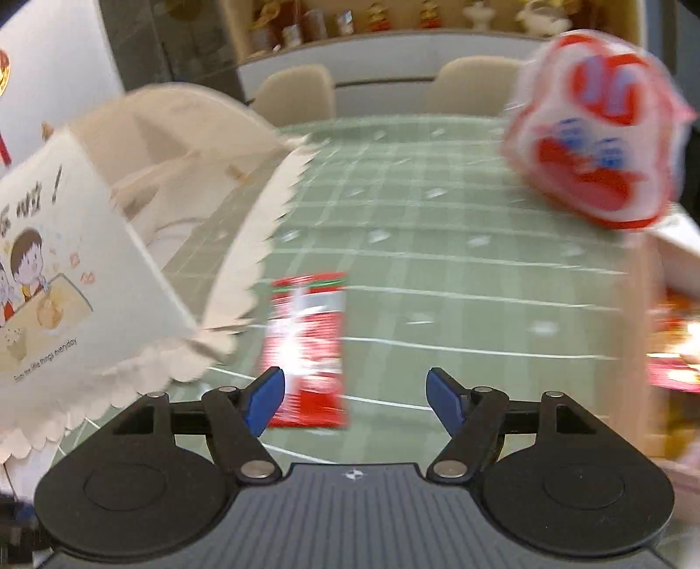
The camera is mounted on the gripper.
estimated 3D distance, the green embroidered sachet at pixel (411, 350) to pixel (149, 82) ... no green embroidered sachet in view
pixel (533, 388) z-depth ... 19.5 centimetres
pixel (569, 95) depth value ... 23.0 centimetres
